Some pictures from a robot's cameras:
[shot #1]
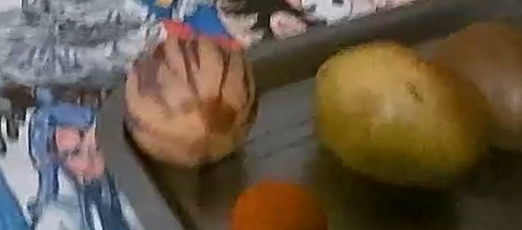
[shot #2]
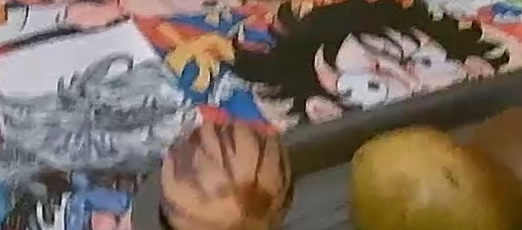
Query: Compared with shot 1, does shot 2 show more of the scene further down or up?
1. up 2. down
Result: 1.
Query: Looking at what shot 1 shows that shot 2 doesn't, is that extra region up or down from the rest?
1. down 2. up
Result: 1.
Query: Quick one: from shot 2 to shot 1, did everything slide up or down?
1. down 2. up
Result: 2.
